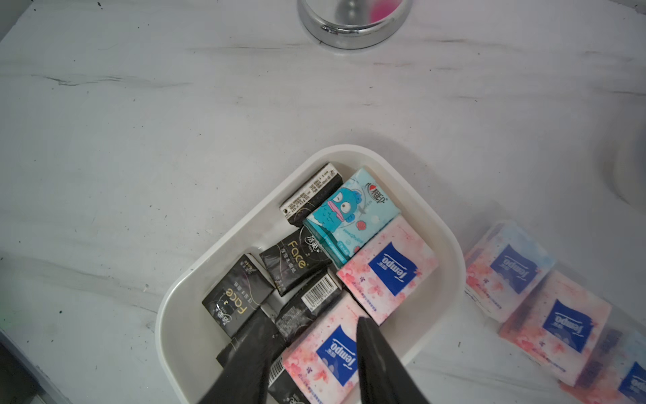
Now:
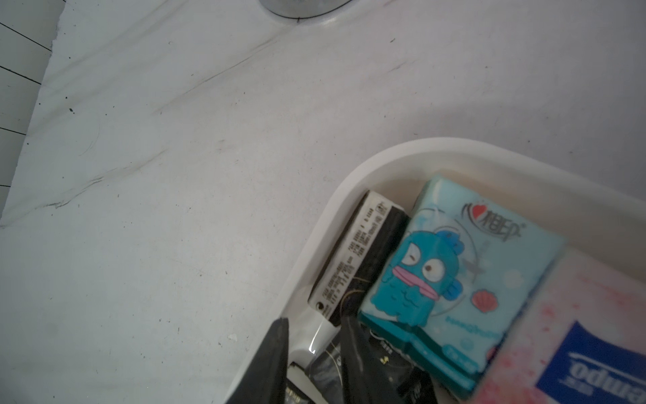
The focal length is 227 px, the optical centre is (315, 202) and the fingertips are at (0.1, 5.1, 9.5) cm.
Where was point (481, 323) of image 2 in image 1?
[356, 234]
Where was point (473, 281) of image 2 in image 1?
[359, 216]
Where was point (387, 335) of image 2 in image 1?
[315, 232]
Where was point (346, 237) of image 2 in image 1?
[310, 181]
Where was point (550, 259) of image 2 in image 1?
[392, 217]
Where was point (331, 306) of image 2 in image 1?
[291, 213]
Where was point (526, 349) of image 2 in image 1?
[370, 249]
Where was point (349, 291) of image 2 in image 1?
[303, 208]
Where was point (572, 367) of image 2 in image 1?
[383, 259]
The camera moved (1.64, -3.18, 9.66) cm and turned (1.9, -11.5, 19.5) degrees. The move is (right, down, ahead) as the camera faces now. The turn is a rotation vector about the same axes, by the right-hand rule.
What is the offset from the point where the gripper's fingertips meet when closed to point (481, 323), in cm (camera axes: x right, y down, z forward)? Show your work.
Same point in image 1: (356, 234)
Lens distortion: small
Corrected for the turn = (356, 234) rotated by (-1.9, 11.5, -19.5) degrees = (415, 219)
Parallax in y = 219 - 323 = -104 px
Pixels from centre = 219 - 202 = 17 px
Depth = (focal length × move down - pixels from centre × move ahead) / parallax = (227 × (-3.18) - 17 × 9.66) / (-104) = (-721.86 - 164.22) / (-104) = -886.08 / (-104) = 8.5 cm
Right of the camera ≈ 6.3 cm
Down from the camera ≈ 4.3 cm
Offset = (right, down, depth) - fingertips = (6.3, 4.3, 8.5) - (0.1, 5.1, 9.5) = (6.2, -0.8, -1.0) cm
Between the fingers? no
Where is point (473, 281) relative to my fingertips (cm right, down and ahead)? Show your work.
Same point in image 1: (359, 216)
Lens distortion: small
Corrected for the turn = (359, 216) rotated by (-1.9, 11.5, -19.5) degrees = (412, 200)
Parallax in y = 200 - 281 = -81 px
Pixels from centre = 200 - 202 = -2 px
Depth = (focal length × move down - pixels from centre × move ahead) / parallax = (227 × (-3.18) - (-2) × 9.66) / (-81) = (-721.86 - (-19.32)) / (-81) = -702.54 / (-81) = 8.7 cm
Right of the camera = (x - centre x) × depth / focal length = (473 - 315) × 8.7 / 227 = 6.1 cm
Down from the camera = (y - centre y) × depth / focal length = (281 - 202) × 8.7 / 227 = 3.0 cm
Offset = (right, down, depth) - fingertips = (6.1, 3.0, 8.7) - (0.1, 5.1, 9.5) = (6.0, -2.1, -0.8) cm
Between the fingers? no
